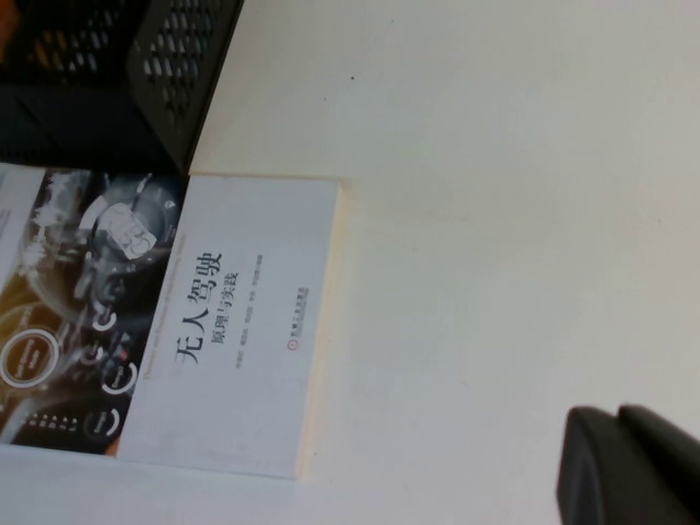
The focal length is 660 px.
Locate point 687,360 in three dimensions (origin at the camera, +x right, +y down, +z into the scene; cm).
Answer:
(18.6, 4.6, 36.7)

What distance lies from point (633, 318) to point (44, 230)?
375mm

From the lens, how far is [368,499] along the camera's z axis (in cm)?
35.4

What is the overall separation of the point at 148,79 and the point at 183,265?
0.375 ft

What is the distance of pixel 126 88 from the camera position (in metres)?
0.382

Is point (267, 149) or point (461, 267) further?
point (267, 149)

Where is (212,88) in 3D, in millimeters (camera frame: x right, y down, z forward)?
(-99, -139, 489)

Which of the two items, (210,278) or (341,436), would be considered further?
(210,278)

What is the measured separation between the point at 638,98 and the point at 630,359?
183mm

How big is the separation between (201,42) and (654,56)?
31.2cm

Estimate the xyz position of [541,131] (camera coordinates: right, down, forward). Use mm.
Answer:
(128, -96, 442)

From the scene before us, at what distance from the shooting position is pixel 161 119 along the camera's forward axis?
422 millimetres

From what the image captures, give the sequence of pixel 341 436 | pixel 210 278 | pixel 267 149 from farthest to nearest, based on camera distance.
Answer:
pixel 267 149 → pixel 210 278 → pixel 341 436

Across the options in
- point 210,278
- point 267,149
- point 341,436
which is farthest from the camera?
point 267,149

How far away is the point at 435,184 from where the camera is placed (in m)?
0.434

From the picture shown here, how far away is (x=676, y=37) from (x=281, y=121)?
0.280 m

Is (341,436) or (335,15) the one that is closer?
(341,436)

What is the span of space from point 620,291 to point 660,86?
15.5 centimetres

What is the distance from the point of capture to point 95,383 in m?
0.394

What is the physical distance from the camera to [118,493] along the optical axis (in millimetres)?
369

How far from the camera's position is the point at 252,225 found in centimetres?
42.7

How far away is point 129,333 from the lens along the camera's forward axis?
0.405m

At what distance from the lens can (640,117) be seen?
43.8cm
